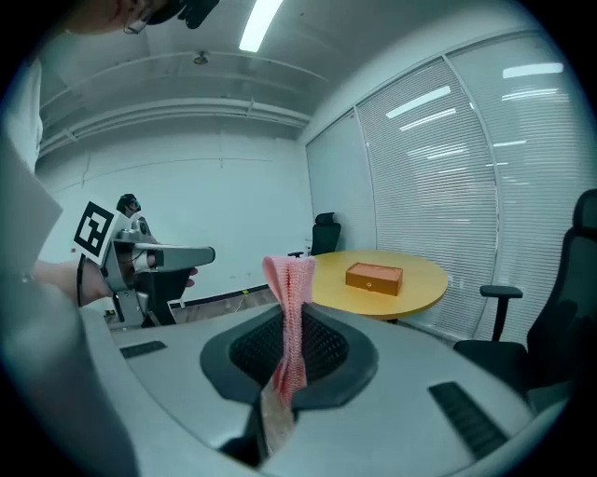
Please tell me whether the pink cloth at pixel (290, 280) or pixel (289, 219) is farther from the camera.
The farther one is pixel (289, 219).
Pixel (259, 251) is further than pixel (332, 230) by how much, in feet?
1.4 ft, approximately.
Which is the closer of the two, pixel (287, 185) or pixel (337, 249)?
Pixel (337, 249) is nearer the lens.
